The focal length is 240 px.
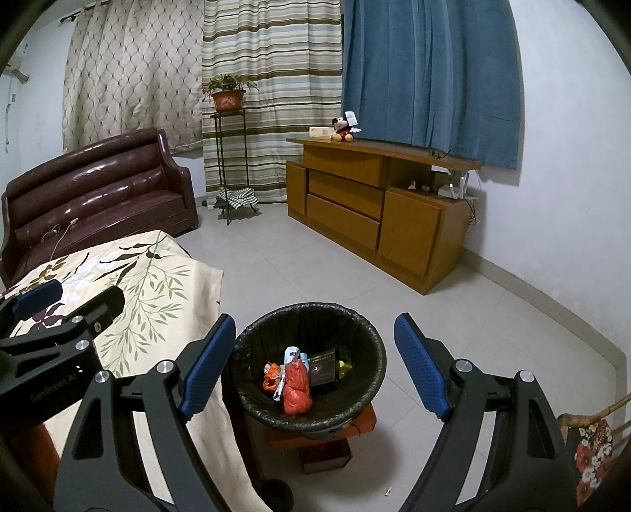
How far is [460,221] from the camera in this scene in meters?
1.117

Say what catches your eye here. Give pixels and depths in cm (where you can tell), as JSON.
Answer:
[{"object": "floor", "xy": [276, 256], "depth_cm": 153.3}, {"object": "trash bin", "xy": [252, 347], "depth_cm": 39.8}, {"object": "small red stool", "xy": [363, 427], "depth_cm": 43.4}, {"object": "brown sofa", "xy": [99, 189]}, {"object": "wooden cabinet", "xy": [375, 205], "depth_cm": 125.9}]

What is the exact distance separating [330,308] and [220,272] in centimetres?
20.8

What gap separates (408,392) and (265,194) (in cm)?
206.7

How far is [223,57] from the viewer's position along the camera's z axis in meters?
1.643

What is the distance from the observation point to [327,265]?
145.0 cm

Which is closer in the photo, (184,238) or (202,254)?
(202,254)

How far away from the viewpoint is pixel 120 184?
1.571m

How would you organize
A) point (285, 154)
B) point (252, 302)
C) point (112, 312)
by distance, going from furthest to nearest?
1. point (285, 154)
2. point (252, 302)
3. point (112, 312)

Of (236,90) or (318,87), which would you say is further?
(318,87)

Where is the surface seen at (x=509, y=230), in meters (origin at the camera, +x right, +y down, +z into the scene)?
(1.166, -0.144, 1.116)

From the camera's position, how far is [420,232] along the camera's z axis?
42.45 inches

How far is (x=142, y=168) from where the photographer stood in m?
1.752

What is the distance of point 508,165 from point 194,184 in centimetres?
271.7

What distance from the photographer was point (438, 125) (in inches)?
49.31

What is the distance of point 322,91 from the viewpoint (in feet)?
5.989

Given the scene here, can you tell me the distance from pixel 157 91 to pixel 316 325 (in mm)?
2600

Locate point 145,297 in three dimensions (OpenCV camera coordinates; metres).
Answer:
(-0.253, 0.063, 0.293)
